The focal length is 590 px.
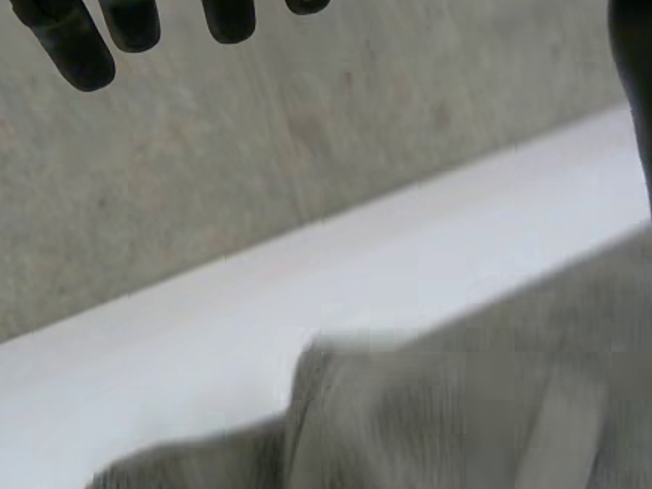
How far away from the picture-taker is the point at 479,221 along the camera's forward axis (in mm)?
530

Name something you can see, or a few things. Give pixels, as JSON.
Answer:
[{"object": "towel", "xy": [471, 471]}]

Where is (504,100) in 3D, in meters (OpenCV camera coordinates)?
(0.237, -0.191, 0.781)

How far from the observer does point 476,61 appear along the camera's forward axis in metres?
0.753

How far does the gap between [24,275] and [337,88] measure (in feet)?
1.279

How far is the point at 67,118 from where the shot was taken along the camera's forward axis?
1.887 feet

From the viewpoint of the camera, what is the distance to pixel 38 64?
557 millimetres

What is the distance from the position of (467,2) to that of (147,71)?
1.325ft

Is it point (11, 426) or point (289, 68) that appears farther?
point (289, 68)

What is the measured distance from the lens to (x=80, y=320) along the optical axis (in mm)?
584

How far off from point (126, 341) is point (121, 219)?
6.75 inches

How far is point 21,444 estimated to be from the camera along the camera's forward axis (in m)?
0.356

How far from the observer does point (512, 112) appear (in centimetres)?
78.8

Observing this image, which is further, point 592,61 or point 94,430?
point 592,61

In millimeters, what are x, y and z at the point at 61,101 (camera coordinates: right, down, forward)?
(-258, -139, 571)

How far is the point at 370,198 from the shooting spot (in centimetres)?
72.3

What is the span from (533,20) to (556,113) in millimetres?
131

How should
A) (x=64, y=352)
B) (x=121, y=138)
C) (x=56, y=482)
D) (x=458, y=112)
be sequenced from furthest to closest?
(x=458, y=112) → (x=121, y=138) → (x=64, y=352) → (x=56, y=482)
